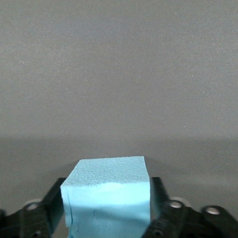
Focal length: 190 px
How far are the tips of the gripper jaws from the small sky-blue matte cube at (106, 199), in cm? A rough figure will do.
4
